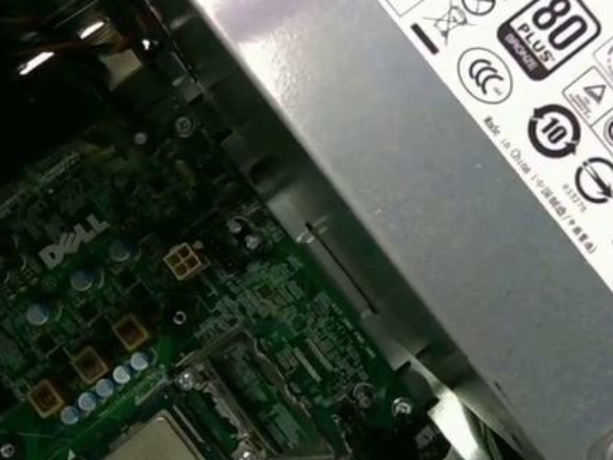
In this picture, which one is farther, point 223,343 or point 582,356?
point 223,343

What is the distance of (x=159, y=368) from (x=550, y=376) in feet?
0.545

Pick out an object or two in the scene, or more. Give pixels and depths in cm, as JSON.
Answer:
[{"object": "big grey power supply box", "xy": [512, 164], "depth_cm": 6.8}]

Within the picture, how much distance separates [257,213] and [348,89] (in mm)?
143

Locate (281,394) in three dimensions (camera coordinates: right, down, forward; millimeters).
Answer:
(-9, 60, 206)

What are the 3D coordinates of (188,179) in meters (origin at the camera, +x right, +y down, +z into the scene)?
(-0.044, -0.019, 0.212)

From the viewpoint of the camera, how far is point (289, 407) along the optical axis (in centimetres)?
20.6

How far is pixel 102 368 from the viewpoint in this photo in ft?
0.665

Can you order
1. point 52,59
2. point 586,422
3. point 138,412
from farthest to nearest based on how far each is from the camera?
1. point 138,412
2. point 52,59
3. point 586,422

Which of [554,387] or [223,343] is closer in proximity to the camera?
[554,387]

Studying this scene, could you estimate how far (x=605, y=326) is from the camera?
6.6cm

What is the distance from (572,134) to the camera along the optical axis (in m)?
0.068

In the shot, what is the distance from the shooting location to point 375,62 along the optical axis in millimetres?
69

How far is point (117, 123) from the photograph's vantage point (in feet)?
0.653

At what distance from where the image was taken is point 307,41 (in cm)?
7.0

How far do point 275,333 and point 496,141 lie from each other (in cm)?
15.2

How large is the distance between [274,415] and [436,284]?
0.153 m

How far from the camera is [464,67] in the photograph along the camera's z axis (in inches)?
2.72
